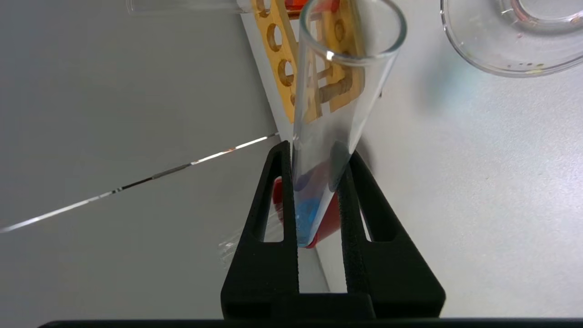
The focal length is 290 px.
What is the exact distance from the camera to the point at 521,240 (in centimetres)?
22.1

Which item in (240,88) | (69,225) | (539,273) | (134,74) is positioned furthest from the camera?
(240,88)

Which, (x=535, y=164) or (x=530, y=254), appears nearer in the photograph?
(x=535, y=164)

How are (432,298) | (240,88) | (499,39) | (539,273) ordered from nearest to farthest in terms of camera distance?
(432,298) → (499,39) → (539,273) → (240,88)

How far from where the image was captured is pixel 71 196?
0.346 metres

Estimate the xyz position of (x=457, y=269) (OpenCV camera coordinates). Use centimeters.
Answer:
(16.2, 10.3, 27.9)

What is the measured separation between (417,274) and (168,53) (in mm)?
421

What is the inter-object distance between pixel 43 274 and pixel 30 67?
23.6 centimetres

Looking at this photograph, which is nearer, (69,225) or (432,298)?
(432,298)

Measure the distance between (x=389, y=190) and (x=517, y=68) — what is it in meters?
0.163

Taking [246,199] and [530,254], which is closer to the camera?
[530,254]

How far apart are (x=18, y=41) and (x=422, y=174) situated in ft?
1.483

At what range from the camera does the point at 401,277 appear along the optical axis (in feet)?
0.231

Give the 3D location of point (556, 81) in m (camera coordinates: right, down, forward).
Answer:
(0.160, -0.048, 0.174)

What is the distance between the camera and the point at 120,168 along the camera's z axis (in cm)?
37.1

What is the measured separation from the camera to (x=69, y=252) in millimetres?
346

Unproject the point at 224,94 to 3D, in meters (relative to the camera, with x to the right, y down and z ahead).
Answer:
(-0.095, -0.100, 0.439)

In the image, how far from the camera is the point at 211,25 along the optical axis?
43.0 centimetres

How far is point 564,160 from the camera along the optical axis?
0.183 metres

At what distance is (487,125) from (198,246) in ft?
1.219

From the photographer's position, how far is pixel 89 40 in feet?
1.167

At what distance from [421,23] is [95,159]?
38.0 centimetres

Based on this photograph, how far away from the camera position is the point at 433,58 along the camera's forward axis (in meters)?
0.229
